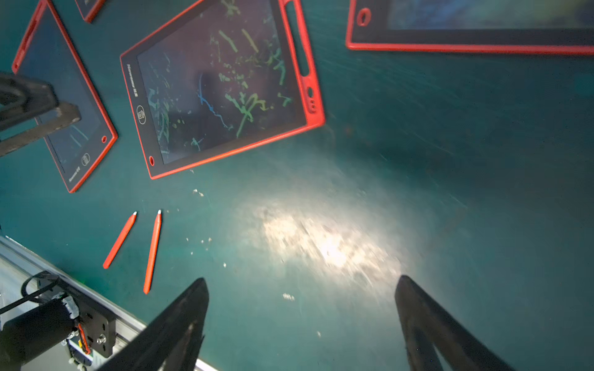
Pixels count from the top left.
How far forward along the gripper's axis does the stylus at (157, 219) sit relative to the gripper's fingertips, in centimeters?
14.5
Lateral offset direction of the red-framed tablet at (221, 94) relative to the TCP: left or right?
left
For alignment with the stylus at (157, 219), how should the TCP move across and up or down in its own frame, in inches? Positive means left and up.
(7.0, -2.8)
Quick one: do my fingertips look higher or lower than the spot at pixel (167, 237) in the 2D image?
lower
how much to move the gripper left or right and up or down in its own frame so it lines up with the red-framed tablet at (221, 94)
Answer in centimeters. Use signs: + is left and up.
(8.2, 6.3)
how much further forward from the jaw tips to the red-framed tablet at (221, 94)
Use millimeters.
159
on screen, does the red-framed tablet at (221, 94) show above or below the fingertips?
above
